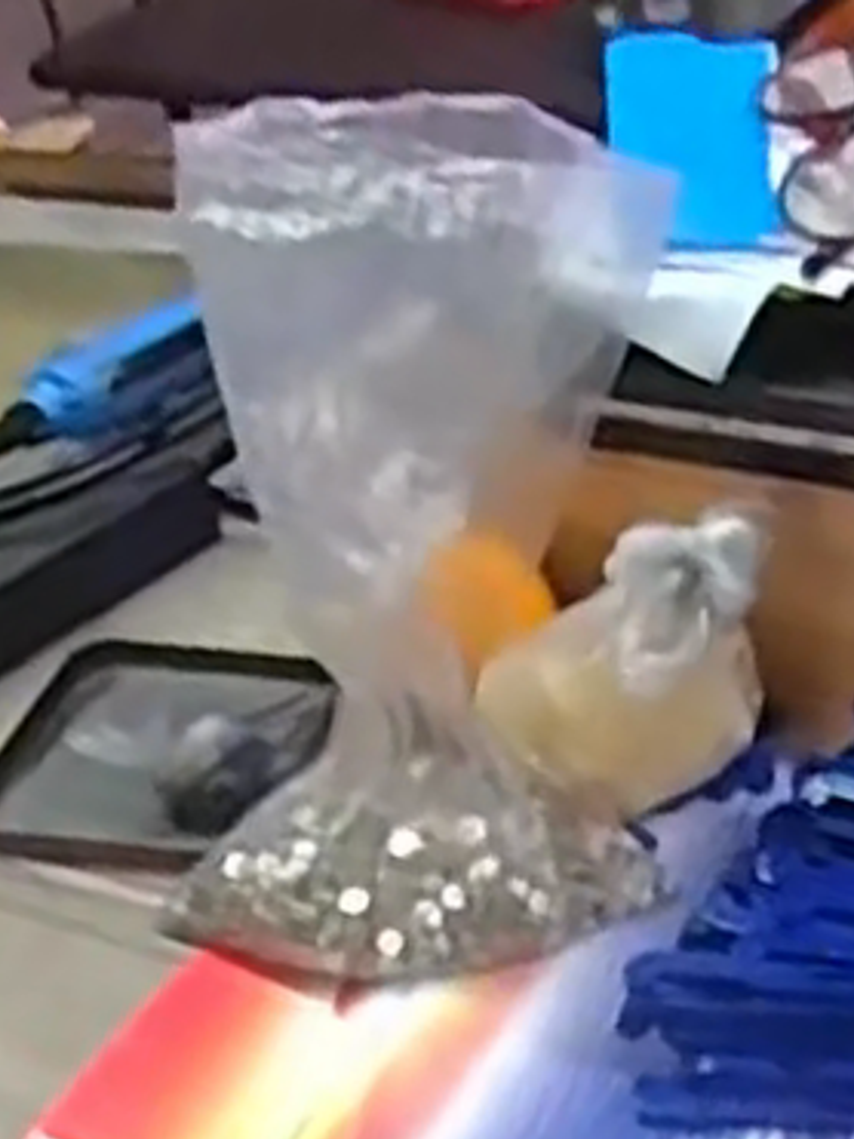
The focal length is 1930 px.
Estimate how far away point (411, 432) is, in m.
0.504
